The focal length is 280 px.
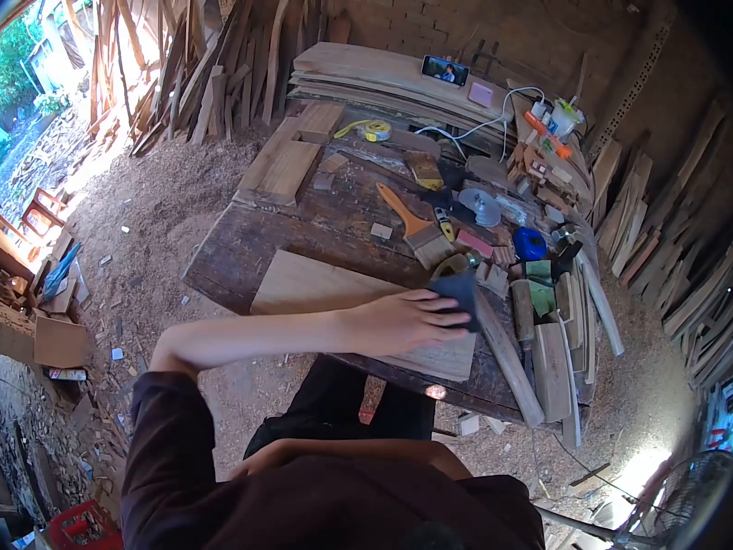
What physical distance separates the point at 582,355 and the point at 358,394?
1.513 ft

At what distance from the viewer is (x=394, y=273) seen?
1.457 feet

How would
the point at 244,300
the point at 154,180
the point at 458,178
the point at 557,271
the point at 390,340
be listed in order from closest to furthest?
1. the point at 390,340
2. the point at 244,300
3. the point at 557,271
4. the point at 458,178
5. the point at 154,180

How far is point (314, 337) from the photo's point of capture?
1.027 feet

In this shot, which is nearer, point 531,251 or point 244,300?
point 244,300

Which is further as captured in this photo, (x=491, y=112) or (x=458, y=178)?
(x=491, y=112)

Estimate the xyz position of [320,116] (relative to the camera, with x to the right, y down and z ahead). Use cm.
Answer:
(-9.7, -35.7, 55.3)

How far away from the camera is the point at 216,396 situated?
3.551 ft

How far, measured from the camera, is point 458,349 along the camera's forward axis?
359mm

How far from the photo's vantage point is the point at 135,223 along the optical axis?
4.458 ft

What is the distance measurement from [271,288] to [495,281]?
13.99 inches

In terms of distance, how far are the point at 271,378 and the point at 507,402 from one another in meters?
1.056

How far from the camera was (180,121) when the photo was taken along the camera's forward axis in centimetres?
164.5

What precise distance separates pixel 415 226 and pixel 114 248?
72.56 inches

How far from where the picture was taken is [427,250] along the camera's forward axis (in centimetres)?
45.6

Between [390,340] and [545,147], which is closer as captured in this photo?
[390,340]

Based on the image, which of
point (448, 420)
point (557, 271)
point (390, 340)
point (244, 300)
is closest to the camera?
point (390, 340)

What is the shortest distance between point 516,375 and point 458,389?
0.097 meters

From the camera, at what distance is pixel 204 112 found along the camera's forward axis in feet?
5.127

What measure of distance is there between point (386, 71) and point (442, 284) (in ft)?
2.586

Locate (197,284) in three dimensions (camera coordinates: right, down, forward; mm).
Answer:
(-276, 15, 400)

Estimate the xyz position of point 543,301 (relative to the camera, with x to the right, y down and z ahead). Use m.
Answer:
(0.336, 0.049, 0.453)

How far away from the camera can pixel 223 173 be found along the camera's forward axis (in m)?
1.543
